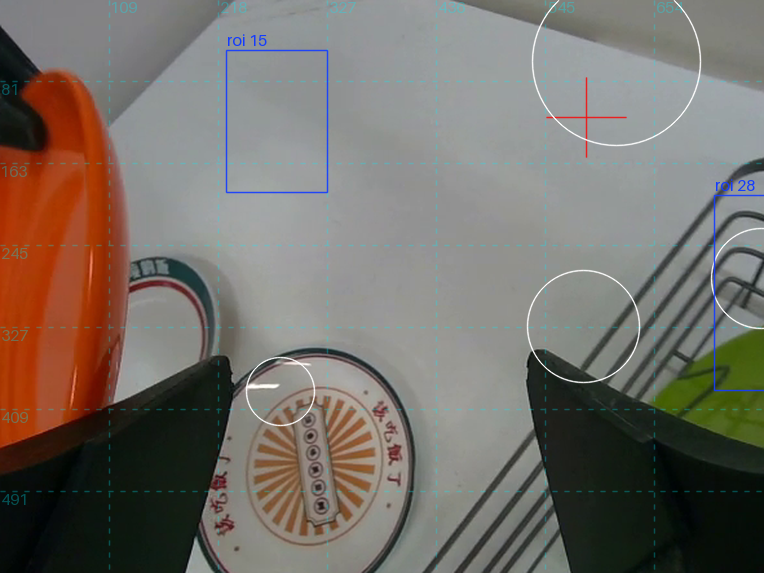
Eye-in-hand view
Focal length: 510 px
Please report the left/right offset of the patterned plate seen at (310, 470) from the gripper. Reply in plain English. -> Around 5.7 centimetres to the left.
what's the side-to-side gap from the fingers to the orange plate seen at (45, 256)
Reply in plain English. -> About 11.1 centimetres to the left.
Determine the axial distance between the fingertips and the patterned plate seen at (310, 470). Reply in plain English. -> Approx. 6.2 centimetres.
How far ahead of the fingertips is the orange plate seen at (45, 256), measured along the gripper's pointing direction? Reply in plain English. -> 3.8 centimetres along the approach axis.
